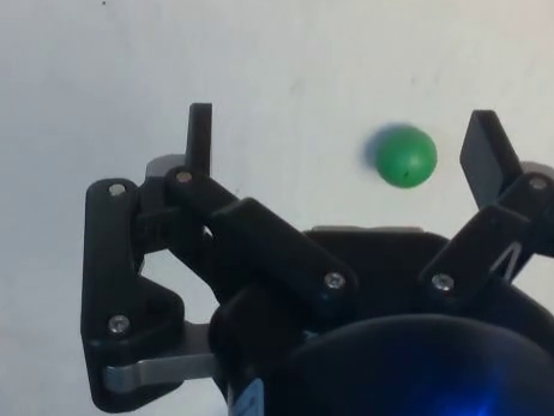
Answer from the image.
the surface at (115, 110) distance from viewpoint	0.52 m
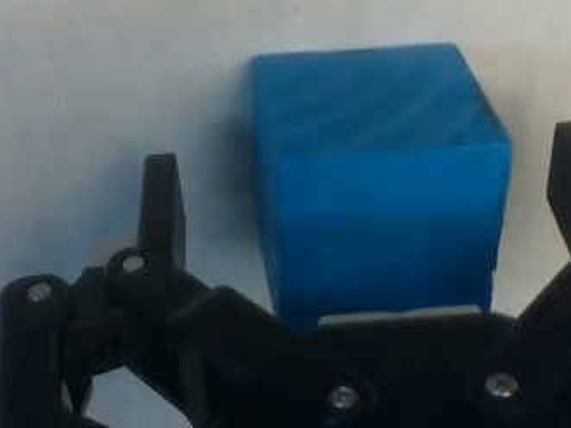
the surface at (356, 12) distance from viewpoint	0.25 m
